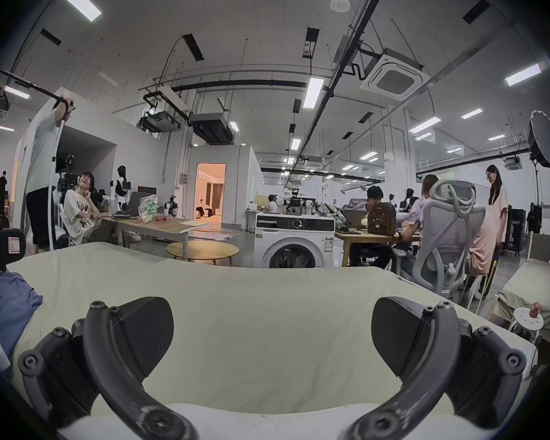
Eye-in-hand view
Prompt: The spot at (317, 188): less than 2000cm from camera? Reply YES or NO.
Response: YES

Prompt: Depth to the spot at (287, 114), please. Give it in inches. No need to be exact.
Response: 261in

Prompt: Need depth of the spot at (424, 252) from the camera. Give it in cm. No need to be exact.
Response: 87cm

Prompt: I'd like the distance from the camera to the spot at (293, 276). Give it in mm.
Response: 864mm

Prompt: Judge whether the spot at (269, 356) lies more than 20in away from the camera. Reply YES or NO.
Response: NO

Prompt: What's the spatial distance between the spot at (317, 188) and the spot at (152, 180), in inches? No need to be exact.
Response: 255in

